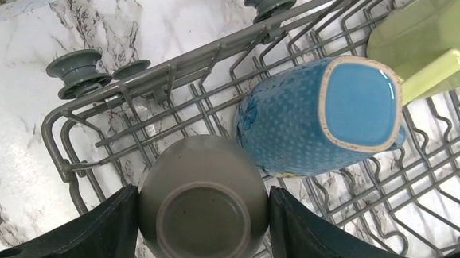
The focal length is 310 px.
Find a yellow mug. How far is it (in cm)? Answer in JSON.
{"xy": [419, 37], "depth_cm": 22.1}
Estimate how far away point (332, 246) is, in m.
0.079
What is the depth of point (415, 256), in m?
0.302
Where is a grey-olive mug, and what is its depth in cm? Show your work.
Position in the image: (200, 228)
Endpoints: (144, 238), (266, 192)
Size in the image = sqrt((266 - 144)^2 + (238 - 192)^2) = 130 px
Physical size ≈ 5.7 cm
Distance = focal length * physical size / size in the image = 310 * 5.7 / 130 = 13.6 cm
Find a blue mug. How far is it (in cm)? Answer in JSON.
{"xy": [320, 117], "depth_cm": 15.6}
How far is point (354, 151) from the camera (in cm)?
15.9
